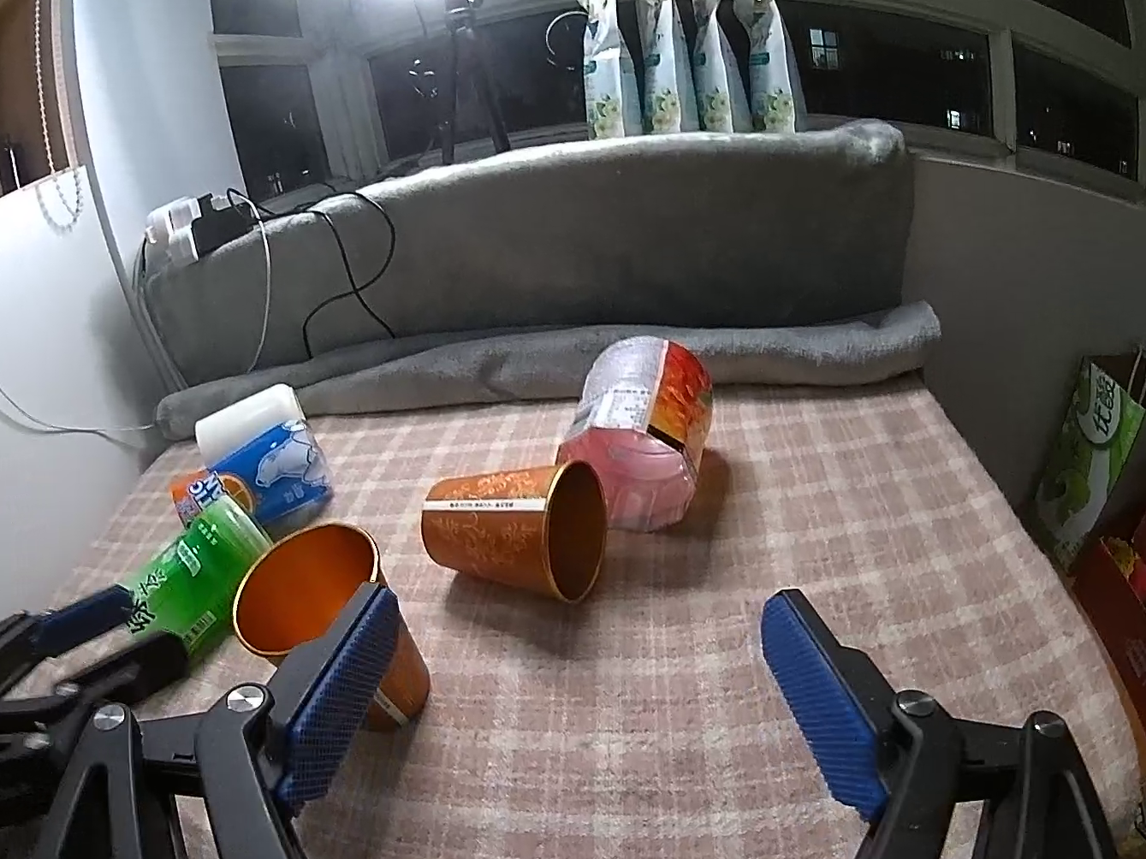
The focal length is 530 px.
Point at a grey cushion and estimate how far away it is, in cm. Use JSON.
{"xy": [573, 254], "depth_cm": 42.3}
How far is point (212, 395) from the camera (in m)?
0.487
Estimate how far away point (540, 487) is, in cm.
24.7
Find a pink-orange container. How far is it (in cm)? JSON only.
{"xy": [642, 441], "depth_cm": 26.0}
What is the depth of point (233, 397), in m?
0.485
